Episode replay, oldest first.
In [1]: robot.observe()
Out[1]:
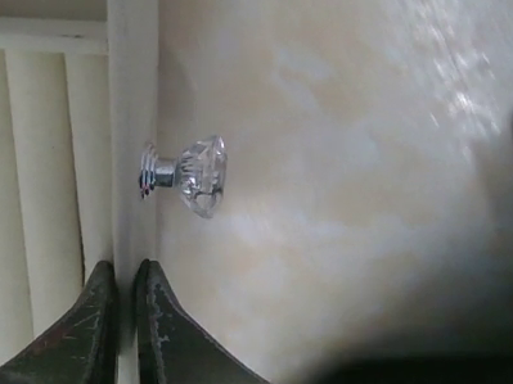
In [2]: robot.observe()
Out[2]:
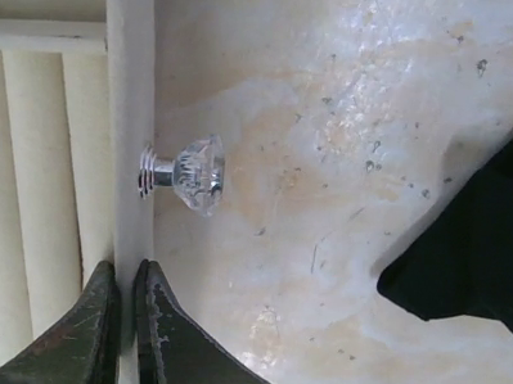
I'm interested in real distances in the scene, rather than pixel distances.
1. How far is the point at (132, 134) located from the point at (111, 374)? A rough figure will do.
Approximately 2 inches
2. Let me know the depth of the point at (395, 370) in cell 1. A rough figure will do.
Approximately 7 inches
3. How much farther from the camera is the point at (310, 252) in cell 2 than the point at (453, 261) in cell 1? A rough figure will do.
1 inch
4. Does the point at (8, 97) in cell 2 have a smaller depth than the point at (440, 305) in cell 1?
Yes
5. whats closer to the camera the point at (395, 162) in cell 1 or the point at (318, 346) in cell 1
The point at (395, 162) in cell 1
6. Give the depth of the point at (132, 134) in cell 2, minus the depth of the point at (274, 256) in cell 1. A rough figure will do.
-2 inches
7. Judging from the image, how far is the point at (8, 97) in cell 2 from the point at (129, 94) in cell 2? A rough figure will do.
Approximately 2 inches
